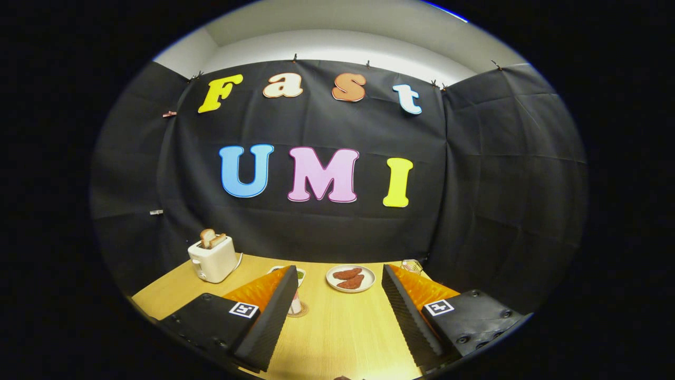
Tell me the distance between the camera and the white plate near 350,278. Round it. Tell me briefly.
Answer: Looks like 63 cm.
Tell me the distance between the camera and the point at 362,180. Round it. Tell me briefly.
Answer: Looks like 87 cm.
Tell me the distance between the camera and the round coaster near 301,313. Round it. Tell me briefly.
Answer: Looks like 38 cm.
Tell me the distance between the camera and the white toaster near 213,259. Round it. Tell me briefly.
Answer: Looks like 46 cm.
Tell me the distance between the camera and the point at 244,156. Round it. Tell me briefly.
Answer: Looks like 78 cm.
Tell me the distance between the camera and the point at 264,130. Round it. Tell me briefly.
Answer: Looks like 78 cm.
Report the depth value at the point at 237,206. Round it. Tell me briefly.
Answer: Its depth is about 80 cm.
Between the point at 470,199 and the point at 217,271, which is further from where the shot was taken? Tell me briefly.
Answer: It would be the point at 470,199.
